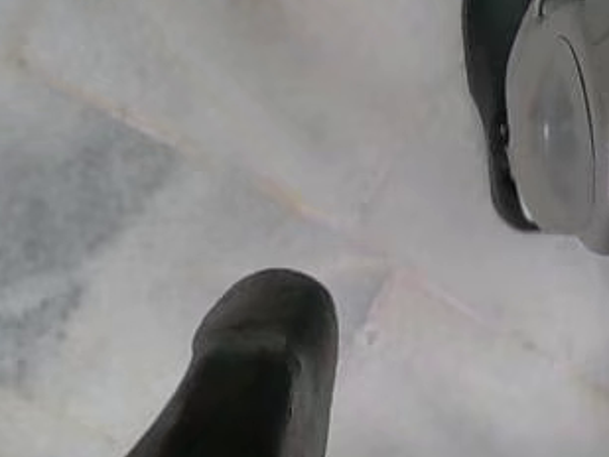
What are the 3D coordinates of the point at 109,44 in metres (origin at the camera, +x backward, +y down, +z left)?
(-0.593, -0.128, 0.134)

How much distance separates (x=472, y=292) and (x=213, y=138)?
22.1 centimetres

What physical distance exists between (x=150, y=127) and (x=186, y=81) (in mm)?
43

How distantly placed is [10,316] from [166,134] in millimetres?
196

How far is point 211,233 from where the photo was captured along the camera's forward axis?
611mm

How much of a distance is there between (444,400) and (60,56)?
38.1 cm

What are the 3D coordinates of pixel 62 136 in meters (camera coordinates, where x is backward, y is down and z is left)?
(-0.615, -0.065, 0.172)

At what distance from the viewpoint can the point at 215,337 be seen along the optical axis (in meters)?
0.083

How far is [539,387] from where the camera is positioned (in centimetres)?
59.7

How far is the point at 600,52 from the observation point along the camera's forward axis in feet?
0.623

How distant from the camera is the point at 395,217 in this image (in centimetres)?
58.4

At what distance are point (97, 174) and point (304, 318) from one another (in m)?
0.550

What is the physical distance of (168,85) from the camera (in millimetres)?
591

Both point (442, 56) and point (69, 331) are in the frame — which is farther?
point (69, 331)

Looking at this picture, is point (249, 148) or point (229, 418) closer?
point (229, 418)

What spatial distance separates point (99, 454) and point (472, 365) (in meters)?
0.314

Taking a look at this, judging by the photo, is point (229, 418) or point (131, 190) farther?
point (131, 190)

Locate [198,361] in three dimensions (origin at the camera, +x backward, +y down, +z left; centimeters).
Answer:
(-7.9, 1.3, 1.0)

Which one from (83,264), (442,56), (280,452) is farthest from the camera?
(83,264)

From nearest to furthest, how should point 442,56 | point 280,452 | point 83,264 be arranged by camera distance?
point 280,452 < point 442,56 < point 83,264

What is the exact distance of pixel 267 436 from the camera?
0.223 feet

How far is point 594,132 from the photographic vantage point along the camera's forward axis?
22.5 cm

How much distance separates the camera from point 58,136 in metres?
0.616
